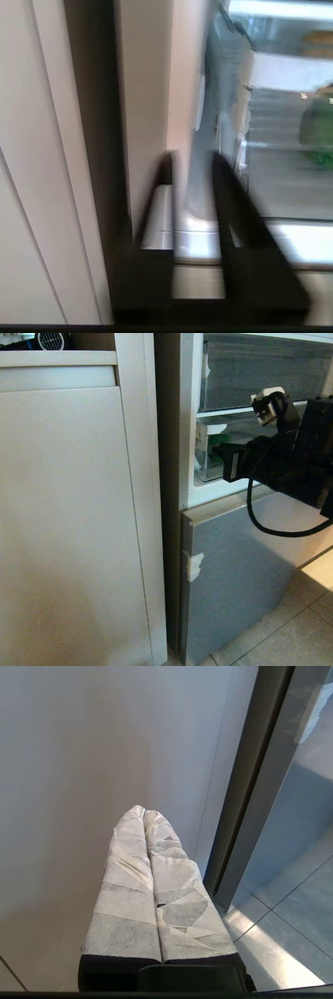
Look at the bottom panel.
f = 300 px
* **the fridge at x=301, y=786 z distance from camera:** 68.4 cm.
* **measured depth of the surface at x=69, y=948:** 57.5 cm.
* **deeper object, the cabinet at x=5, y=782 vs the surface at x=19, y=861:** The surface at x=19, y=861.
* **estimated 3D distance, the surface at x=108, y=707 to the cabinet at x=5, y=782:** 13.7 cm.
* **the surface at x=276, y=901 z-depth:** 102.2 cm.
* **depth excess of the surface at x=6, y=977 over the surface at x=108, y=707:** 15.8 cm.
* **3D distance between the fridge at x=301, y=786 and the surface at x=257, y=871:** 28.2 cm.
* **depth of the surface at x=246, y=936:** 93.1 cm.
